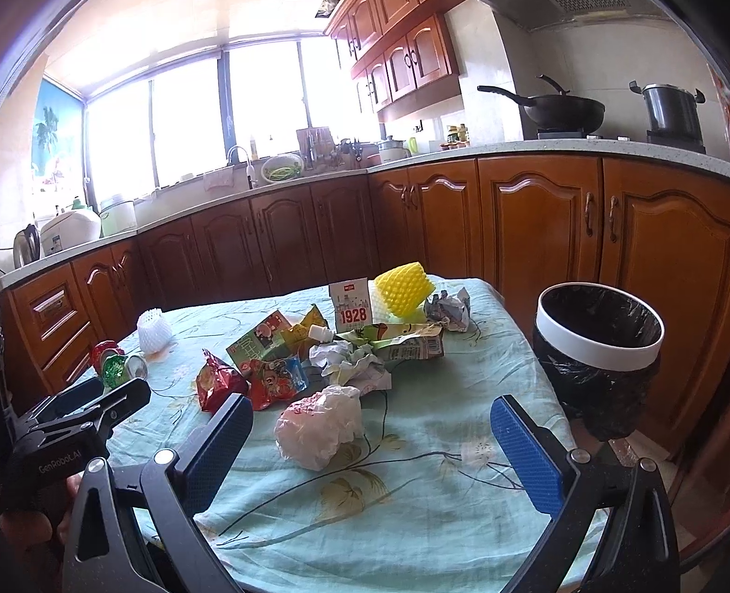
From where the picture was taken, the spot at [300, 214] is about 157.4 centimetres away.
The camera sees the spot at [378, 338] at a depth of 30.9 centimetres.
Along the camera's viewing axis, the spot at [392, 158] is 171.7 centimetres out.
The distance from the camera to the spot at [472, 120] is 112.1 centimetres.
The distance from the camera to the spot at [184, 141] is 169.9 centimetres.
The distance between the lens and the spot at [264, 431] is 24.2 centimetres.
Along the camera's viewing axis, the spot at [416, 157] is 113.5 centimetres out.
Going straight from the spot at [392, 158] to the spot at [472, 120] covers 68.5 centimetres.
